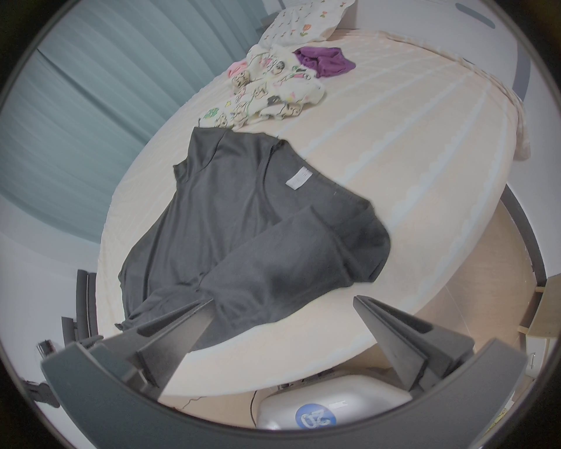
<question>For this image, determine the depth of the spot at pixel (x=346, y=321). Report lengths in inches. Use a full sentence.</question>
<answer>From the lens, the spot at pixel (x=346, y=321) is about 5.0 inches away.</answer>
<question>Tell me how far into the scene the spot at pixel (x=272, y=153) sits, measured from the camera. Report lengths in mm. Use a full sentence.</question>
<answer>Seen from the camera, the spot at pixel (x=272, y=153) lies at a depth of 227 millimeters.</answer>
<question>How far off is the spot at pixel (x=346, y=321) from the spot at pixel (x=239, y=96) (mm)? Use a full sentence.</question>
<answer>The actual distance between the spot at pixel (x=239, y=96) and the spot at pixel (x=346, y=321) is close to 458 millimeters.</answer>
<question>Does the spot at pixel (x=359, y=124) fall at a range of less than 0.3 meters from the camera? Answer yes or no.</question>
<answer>Yes.</answer>
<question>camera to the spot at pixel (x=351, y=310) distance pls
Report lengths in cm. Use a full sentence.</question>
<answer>From where the picture was taken, the spot at pixel (x=351, y=310) is about 12.8 centimeters away.</answer>
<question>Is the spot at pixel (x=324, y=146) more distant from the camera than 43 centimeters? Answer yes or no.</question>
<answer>No.</answer>
